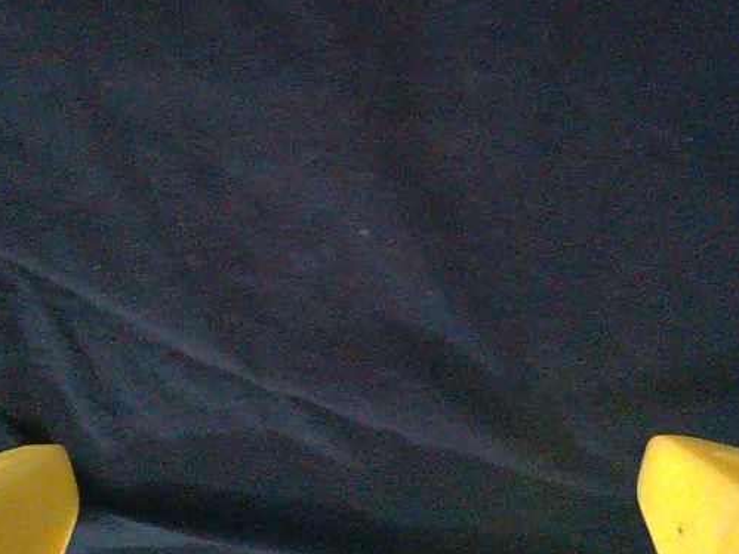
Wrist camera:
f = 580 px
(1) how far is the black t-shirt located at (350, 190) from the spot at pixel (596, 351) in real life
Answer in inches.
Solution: Roughly 3.2 inches.
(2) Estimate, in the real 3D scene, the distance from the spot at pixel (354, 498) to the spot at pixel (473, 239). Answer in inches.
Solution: Roughly 4.0 inches.
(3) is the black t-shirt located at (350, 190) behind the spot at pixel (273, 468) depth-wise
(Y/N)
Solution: N.
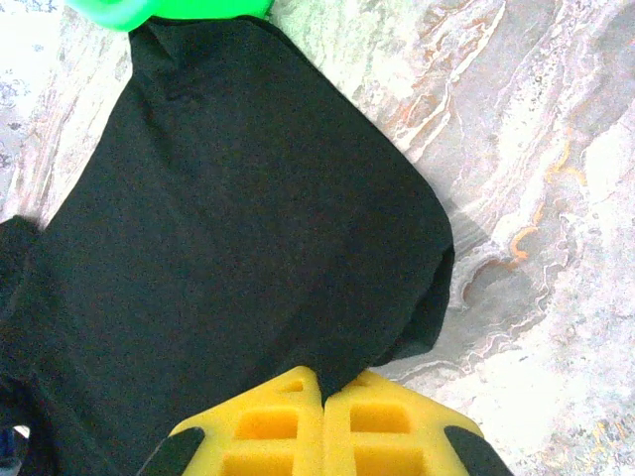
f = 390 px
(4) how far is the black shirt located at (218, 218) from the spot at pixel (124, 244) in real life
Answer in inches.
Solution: Roughly 5.3 inches.
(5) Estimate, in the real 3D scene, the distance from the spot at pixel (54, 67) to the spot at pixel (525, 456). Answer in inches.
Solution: Roughly 24.9 inches.
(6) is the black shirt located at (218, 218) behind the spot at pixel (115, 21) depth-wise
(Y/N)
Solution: Y.
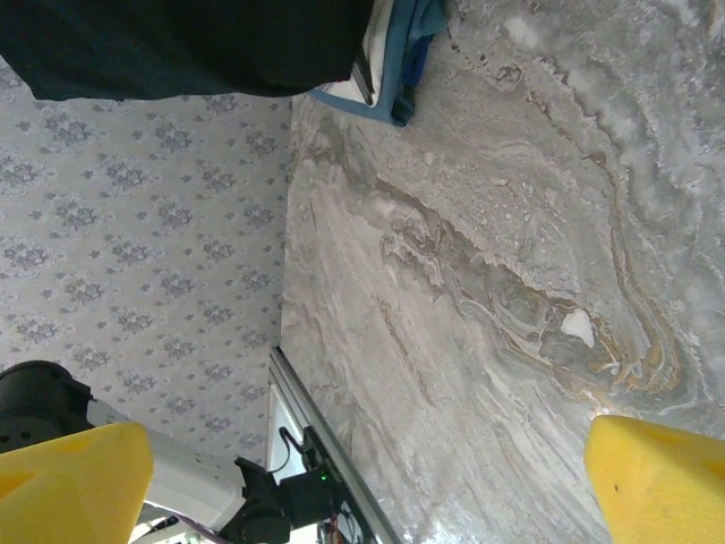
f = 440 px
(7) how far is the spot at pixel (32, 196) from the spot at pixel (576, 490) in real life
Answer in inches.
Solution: Roughly 27.3 inches.
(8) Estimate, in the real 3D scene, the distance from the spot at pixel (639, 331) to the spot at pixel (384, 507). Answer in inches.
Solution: Roughly 13.8 inches.
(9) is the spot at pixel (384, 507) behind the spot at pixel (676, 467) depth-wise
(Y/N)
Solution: Y.
